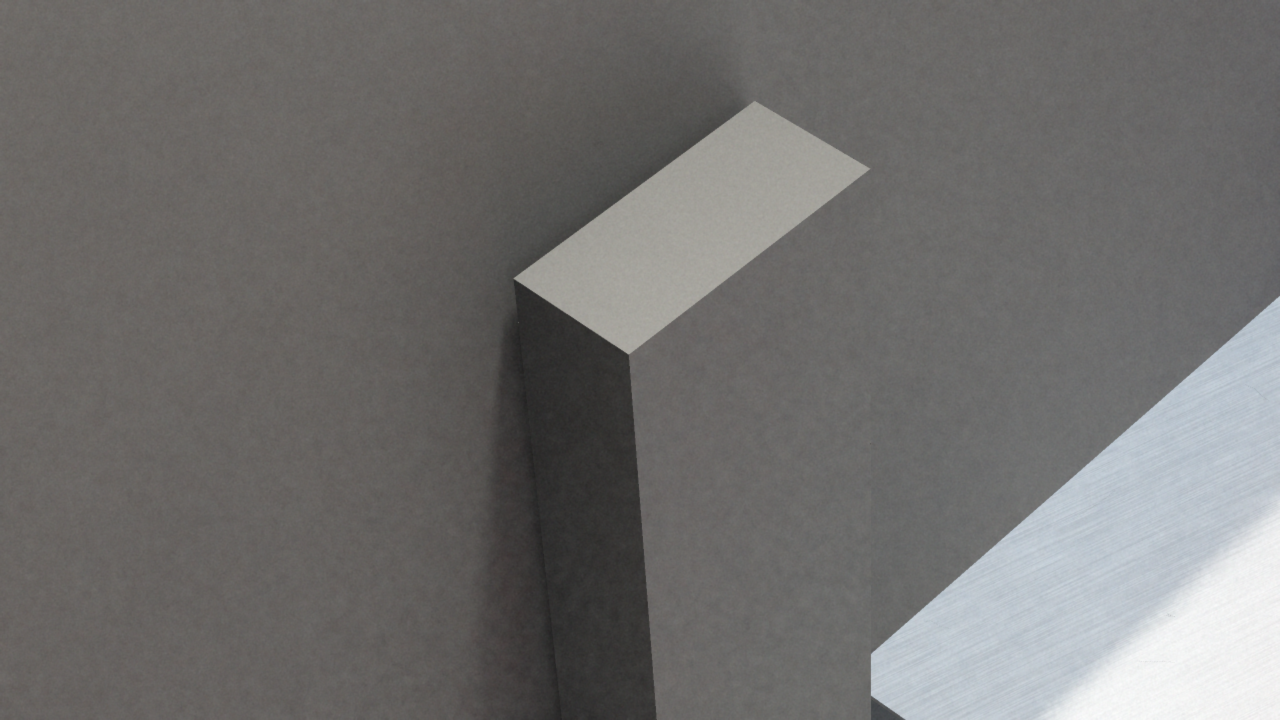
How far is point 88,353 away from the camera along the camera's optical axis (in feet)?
1.454

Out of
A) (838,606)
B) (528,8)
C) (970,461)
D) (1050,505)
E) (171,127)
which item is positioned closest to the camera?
(171,127)

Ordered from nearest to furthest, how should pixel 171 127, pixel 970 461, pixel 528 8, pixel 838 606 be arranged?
pixel 171 127 < pixel 528 8 < pixel 838 606 < pixel 970 461

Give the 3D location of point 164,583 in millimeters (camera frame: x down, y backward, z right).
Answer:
(33, -481, -70)

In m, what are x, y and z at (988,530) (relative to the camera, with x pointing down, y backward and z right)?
(0.036, -0.682, 0.073)

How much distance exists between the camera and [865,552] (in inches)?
23.00

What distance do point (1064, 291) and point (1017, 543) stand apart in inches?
7.44

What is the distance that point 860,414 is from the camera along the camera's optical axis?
55.7 centimetres

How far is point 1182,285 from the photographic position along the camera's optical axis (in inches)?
27.32

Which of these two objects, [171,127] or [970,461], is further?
[970,461]

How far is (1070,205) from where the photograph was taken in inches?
25.09

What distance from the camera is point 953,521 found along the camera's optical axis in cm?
66.7

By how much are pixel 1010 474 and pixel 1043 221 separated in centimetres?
6.7

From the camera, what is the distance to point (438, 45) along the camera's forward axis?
18.37 inches

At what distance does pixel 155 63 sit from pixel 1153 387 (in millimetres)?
336

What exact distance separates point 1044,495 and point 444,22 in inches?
10.50

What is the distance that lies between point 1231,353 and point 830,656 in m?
0.312

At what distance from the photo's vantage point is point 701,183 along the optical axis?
51.9 centimetres

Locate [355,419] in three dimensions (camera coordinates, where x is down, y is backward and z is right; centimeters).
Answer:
(0.9, -49.6, -4.3)

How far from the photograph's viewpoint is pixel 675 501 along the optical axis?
52.5cm

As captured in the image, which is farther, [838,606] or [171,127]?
[838,606]

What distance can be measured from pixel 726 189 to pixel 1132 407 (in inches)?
8.36

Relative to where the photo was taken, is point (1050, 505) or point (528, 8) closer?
point (528, 8)
